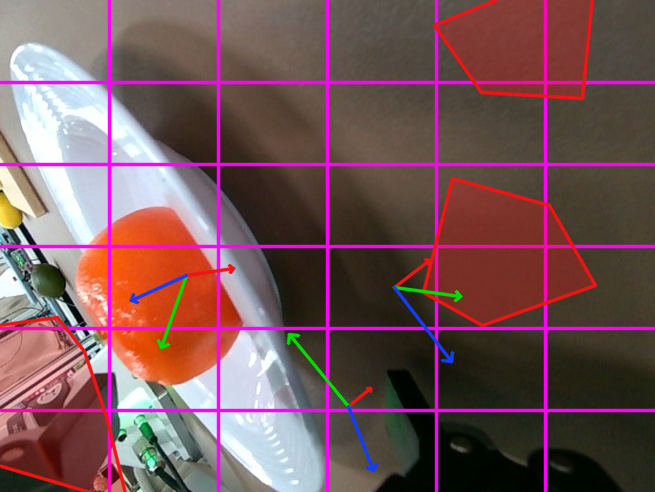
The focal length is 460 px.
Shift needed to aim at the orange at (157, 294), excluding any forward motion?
left 3.5 centimeters; up 2.9 centimeters
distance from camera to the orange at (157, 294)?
16.7 centimeters
